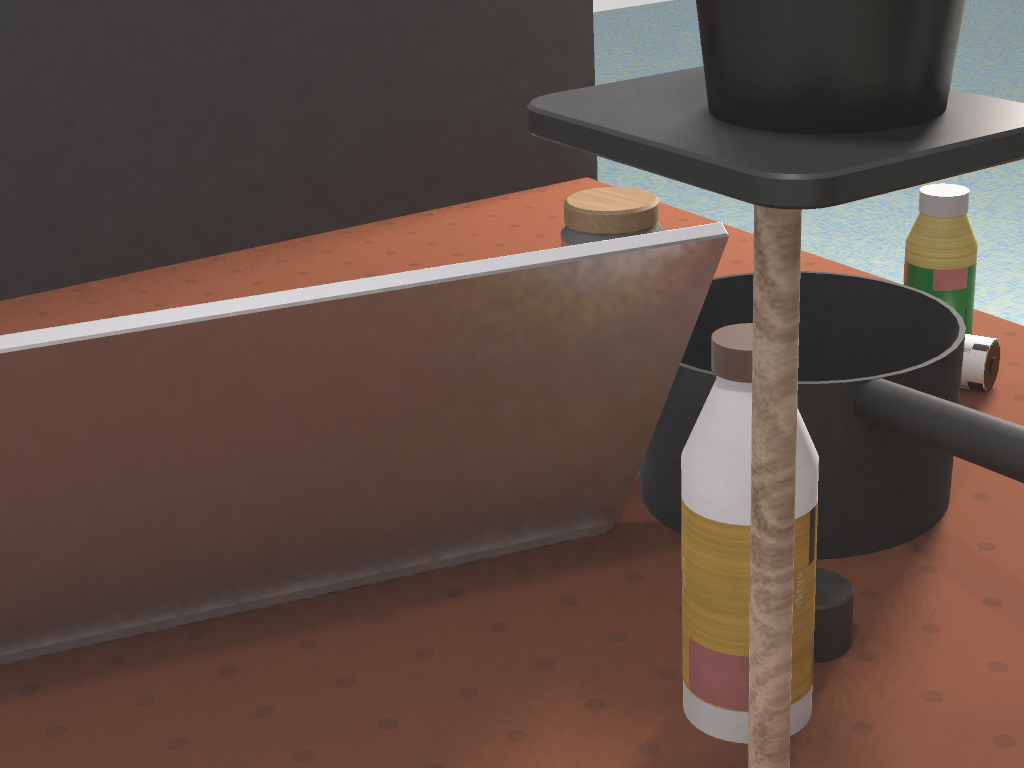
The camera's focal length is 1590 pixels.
1. What's the depth to the laptop seen at (330,434)? Give it in cm. A rough figure will do.
The camera is 67 centimeters from the laptop seen at (330,434).
2. How far away does the spot at pixel (552,621) sit from the point where this was shot? Give it in cm. A rough figure will do.
It's roughly 74 centimeters from the lens.
3. Please determine how far apart the spot at pixel (552,621) and the laptop seen at (330,434) are. Give it in cm. A rough figure will do.
~15 centimeters
4. Camera-to-spot at pixel (116,211) range? Give it in cm. A rough figure will do.
Roughly 125 centimeters.
5. Give me the depth of the spot at pixel (673,2). Give it in cm. A rough figure will do.
About 628 centimeters from the camera.
6. What's the range from the camera to the spot at pixel (1022,451)? Give it in cm. A rough figure will do.
It's roughly 62 centimeters from the lens.
7. More than 73 centimeters between the camera and the spot at pixel (812,259)? Return a boolean.
true
8. Please tell me the depth of the spot at pixel (68,630) as seen from the camera. Give it in cm. A rough figure will do.
Its depth is about 73 centimeters.
